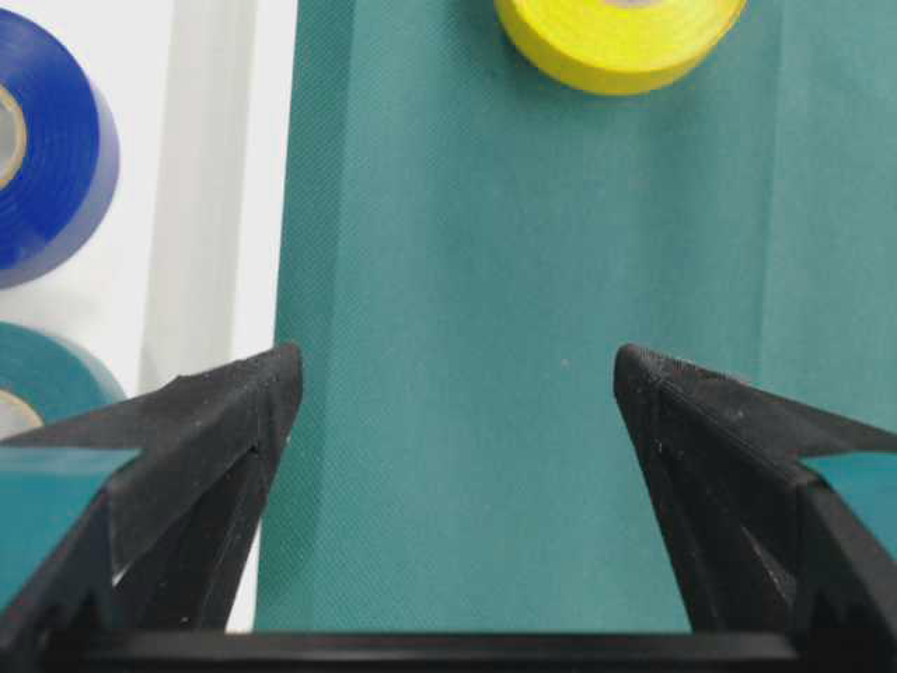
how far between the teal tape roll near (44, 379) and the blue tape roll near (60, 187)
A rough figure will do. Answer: approximately 2 in
